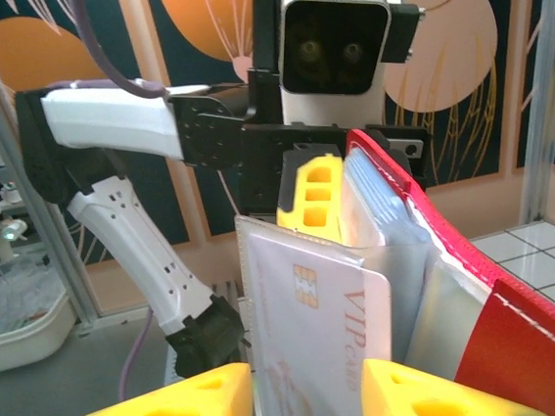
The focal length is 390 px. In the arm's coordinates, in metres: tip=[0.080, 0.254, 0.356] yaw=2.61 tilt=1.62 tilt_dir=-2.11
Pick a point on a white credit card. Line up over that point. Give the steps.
White credit card: at (342, 323)
Where the gripper would land: below the image
Gap right in the image ≈ 0.011 m
Gap up in the image ≈ 0.009 m
Image right, in the arm's axes = (cos(yaw), sin(yaw)) = (cos(2.61), sin(2.61)) = (-0.862, 0.507)
Image up, in the arm's axes = (-sin(yaw), cos(yaw)) = (-0.507, -0.862)
Move = gap right · image right + gap up · image up = 0.011 · (-0.862, 0.507) + 0.009 · (-0.507, -0.862) = (-0.014, -0.002) m
Target = tip + move = (0.080, 0.254) + (-0.014, -0.002) = (0.066, 0.252) m
Distance to move = √((-0.014)² + (-0.002)²) = 0.014 m
Lined up before moving (within 0.02 m)? 0.014 < 0.02, so yes
